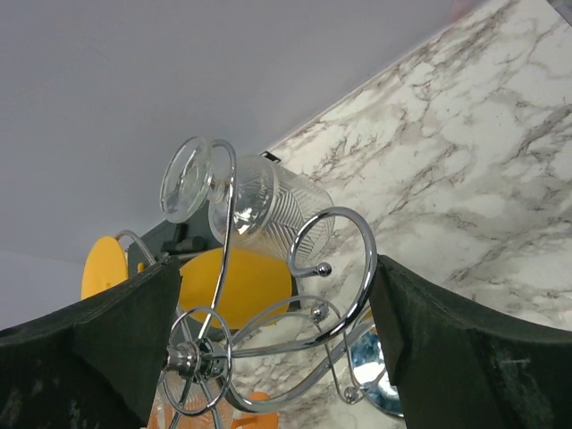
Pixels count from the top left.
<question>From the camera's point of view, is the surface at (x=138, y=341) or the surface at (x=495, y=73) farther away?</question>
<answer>surface at (x=495, y=73)</answer>
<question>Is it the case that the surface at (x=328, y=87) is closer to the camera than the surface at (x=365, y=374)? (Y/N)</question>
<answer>N</answer>
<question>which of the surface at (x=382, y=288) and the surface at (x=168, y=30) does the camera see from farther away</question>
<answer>surface at (x=168, y=30)</answer>
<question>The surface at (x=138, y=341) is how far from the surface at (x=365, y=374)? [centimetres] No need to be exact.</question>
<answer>41</answer>
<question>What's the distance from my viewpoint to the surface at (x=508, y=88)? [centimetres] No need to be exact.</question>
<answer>44</answer>
